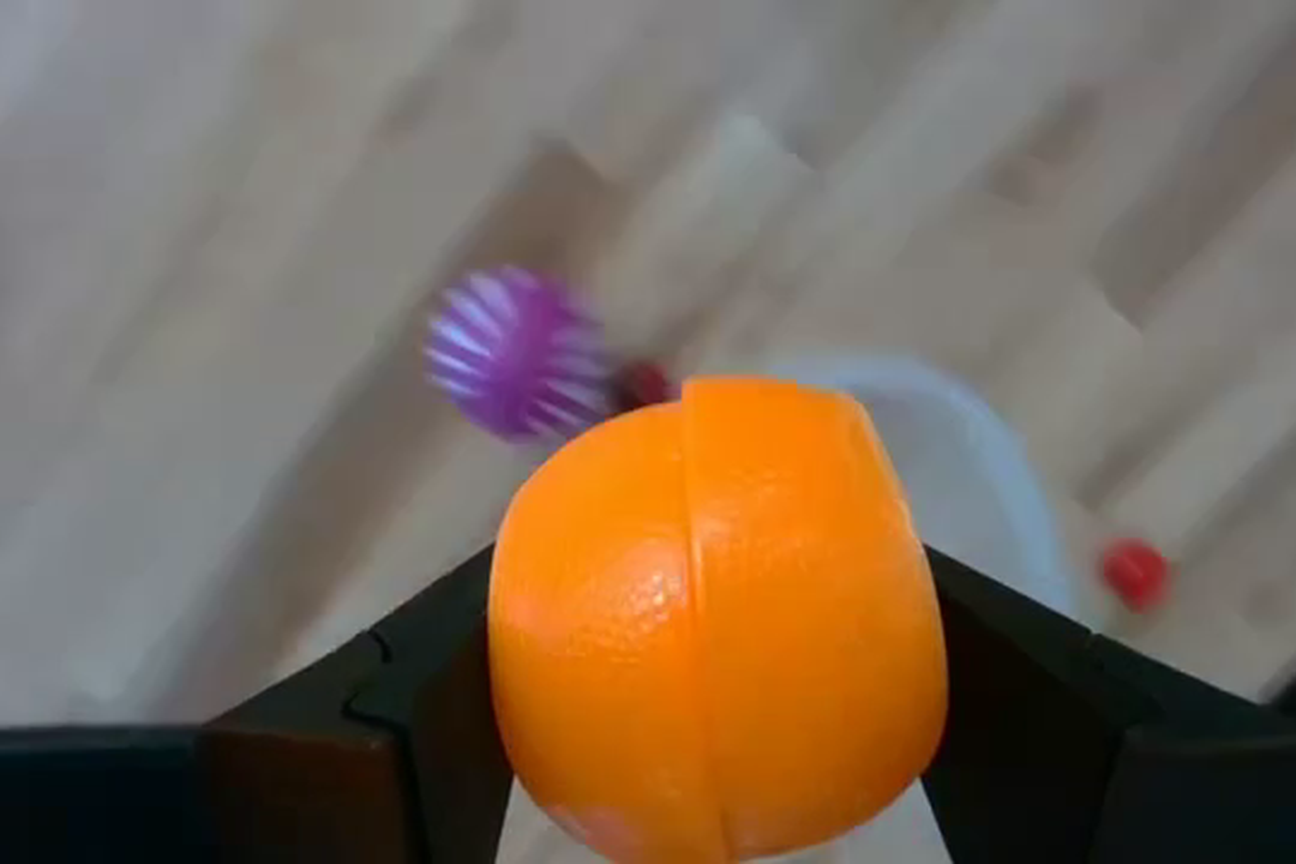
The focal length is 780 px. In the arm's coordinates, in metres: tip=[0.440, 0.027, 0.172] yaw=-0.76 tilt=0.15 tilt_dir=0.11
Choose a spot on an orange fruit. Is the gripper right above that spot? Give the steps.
Orange fruit: at (721, 661)
Going straight down, the gripper lands at: (721, 574)
Gap right in the image ≈ -0.008 m
Gap up in the image ≈ 0.009 m (as if seen from straight overhead; perspective puts the point's pixel below the landing spot)
Image right, in the arm's axes = (cos(yaw), sin(yaw)) = (cos(-0.76), sin(-0.76)) = (0.725, -0.689)
Image up, in the arm's axes = (-sin(yaw), cos(yaw)) = (0.689, 0.725)
Move = gap right · image right + gap up · image up = -0.008 · (0.725, -0.689) + 0.009 · (0.689, 0.725) = (0.000, 0.012) m
Goal = tip + move = (0.440, 0.027) + (0.000, 0.012) = (0.440, 0.039) m
Distance to move = √(0.000² + 0.012²) = 0.012 m
Lined up (within 0.02 m)? 0.012 < 0.02, so yes
